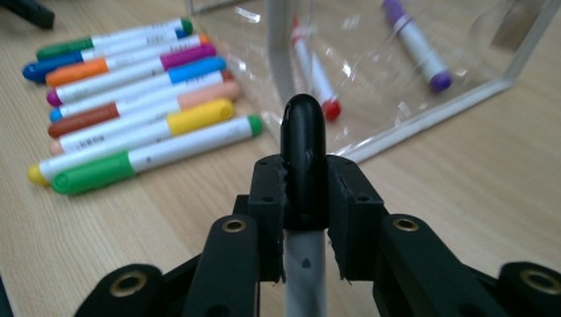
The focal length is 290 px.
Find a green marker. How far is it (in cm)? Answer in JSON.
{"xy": [90, 176], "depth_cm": 17.5}
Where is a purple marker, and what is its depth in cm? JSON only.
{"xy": [73, 91], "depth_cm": 21.9}
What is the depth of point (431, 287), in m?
0.049
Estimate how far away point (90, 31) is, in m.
0.294
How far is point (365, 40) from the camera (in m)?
0.277
